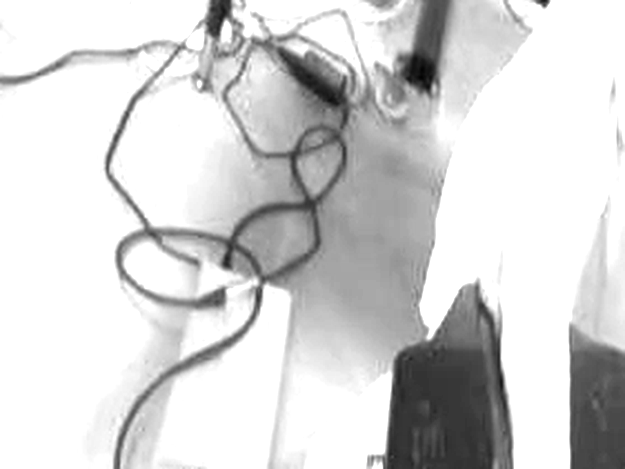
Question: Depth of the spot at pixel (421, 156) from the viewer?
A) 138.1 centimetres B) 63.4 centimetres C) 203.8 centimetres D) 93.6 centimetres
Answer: A) 138.1 centimetres

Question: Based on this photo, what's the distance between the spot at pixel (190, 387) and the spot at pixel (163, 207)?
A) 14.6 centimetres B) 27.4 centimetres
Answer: B) 27.4 centimetres

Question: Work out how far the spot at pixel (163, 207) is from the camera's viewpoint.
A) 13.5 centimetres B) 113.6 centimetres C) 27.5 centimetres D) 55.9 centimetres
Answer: B) 113.6 centimetres

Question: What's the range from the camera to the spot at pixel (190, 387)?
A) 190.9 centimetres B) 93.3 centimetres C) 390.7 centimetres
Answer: B) 93.3 centimetres

